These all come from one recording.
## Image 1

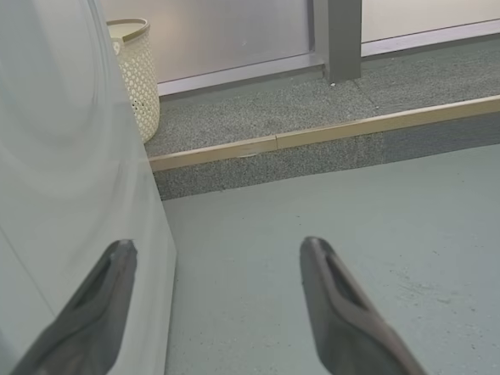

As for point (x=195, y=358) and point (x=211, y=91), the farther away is point (x=211, y=91).
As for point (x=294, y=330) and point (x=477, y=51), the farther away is point (x=477, y=51).
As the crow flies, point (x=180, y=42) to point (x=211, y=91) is fifteen centimetres.
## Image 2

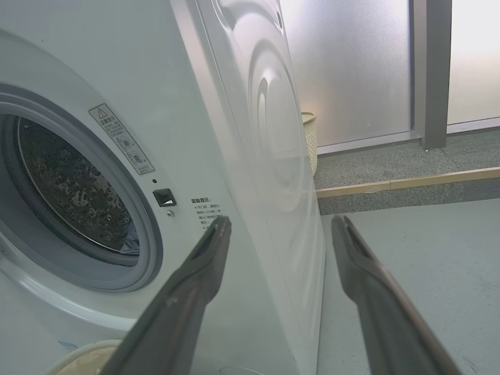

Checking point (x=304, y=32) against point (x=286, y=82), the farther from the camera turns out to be point (x=304, y=32).
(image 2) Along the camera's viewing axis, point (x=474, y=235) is seventy centimetres out.
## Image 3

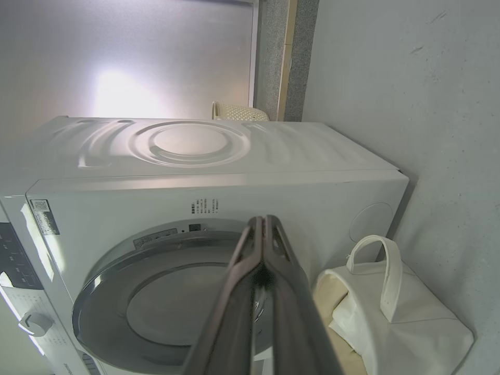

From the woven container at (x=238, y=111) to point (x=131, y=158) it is seventy centimetres.
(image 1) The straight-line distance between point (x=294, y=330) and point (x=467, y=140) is sixty-five centimetres.
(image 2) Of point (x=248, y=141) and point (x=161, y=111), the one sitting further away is point (x=248, y=141).
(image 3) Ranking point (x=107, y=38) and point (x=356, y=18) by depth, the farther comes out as point (x=107, y=38).
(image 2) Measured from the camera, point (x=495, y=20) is seventy-nine centimetres away.
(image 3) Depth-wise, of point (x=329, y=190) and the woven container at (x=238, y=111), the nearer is point (x=329, y=190).
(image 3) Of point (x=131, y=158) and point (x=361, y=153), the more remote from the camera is point (x=361, y=153).
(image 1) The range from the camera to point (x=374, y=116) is ninety-seven centimetres.
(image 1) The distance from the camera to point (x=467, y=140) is one hundred one centimetres.
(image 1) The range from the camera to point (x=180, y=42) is one hundred eleven centimetres.
